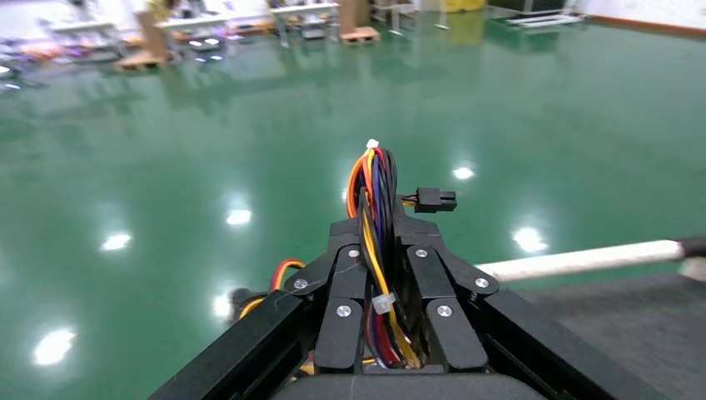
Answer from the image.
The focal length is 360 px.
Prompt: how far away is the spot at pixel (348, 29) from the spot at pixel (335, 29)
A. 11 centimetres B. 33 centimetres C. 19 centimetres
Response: B. 33 centimetres

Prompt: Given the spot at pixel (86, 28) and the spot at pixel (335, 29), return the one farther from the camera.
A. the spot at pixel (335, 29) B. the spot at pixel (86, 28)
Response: A. the spot at pixel (335, 29)

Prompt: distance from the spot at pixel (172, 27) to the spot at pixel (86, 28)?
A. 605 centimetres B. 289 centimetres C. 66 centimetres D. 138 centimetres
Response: D. 138 centimetres

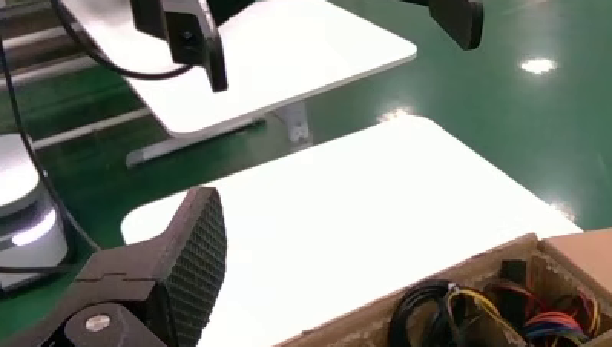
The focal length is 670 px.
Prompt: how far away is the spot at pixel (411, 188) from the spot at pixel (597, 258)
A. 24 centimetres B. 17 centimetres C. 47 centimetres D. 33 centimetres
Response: C. 47 centimetres

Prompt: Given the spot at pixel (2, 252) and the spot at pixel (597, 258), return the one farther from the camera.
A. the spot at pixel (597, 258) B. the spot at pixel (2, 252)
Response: B. the spot at pixel (2, 252)

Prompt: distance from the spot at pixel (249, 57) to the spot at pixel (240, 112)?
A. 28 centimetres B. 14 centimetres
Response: A. 28 centimetres

